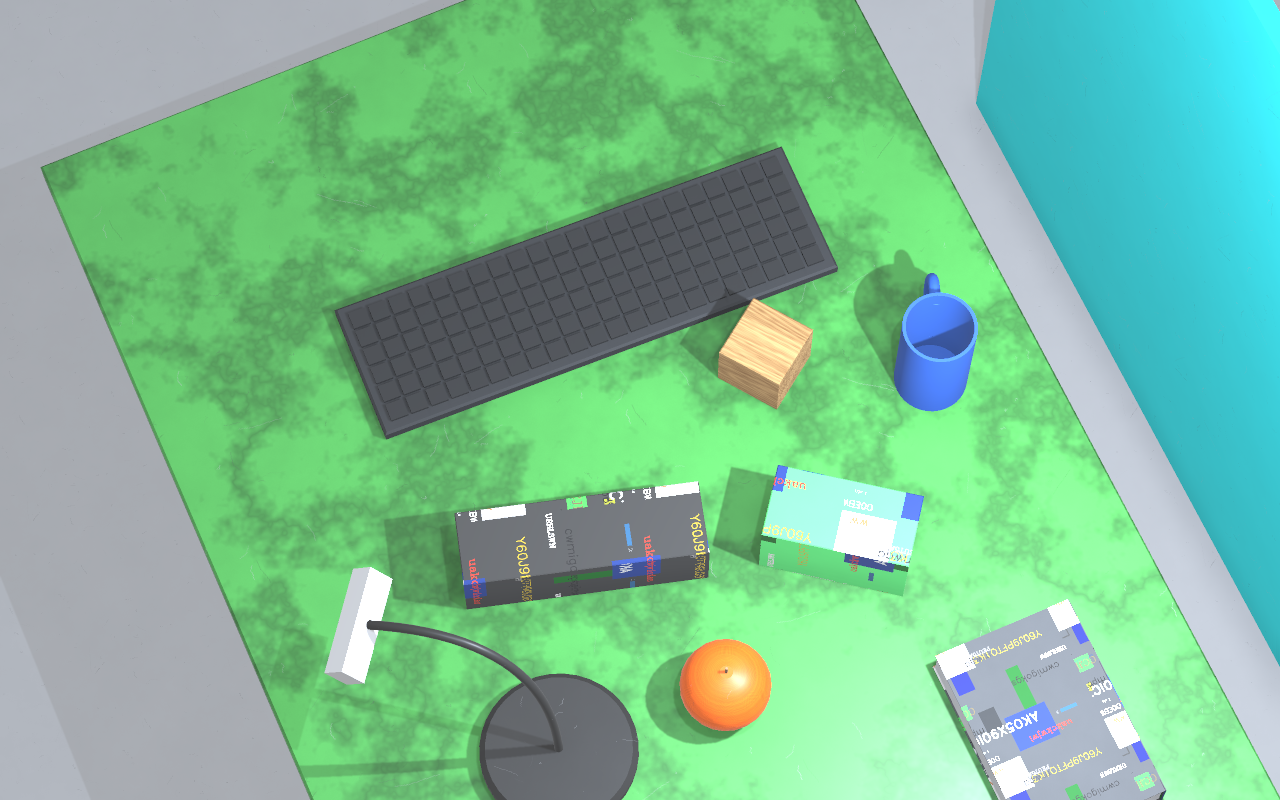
### Give me the depth of the mug @ (935, 349). Use a full sentence.
Judging by eye, the mug @ (935, 349) is 3.2 m from the camera.

### How far away does the spot at (563, 37) sit from the point where this was shot? Use a full sentence.
Relative to the camera, the spot at (563, 37) sits at a depth of 3.4 m.

### What's the distance to the box @ (582, 545) from the camera position? Tell me briefly.
The depth of the box @ (582, 545) is 3.1 m.

### Report the depth value at the book @ (1046, 713). Use a full sentence.
The estimated depth of the book @ (1046, 713) from the camera is 3.1 m.

### How far from the cube @ (765, 353) is the book @ (1046, 713)? Use a full sentence.
distance from the book @ (1046, 713) to the cube @ (765, 353) is roughly 0.4 m

### Give me the direct distance from the mug @ (935, 349) to the spot at (563, 37). Tell me briefly.
The mug @ (935, 349) and the spot at (563, 37) are 0.5 m apart.

### Need to know if the spot at (1043, 322) is further from the camera than the spot at (964, 442).
yes

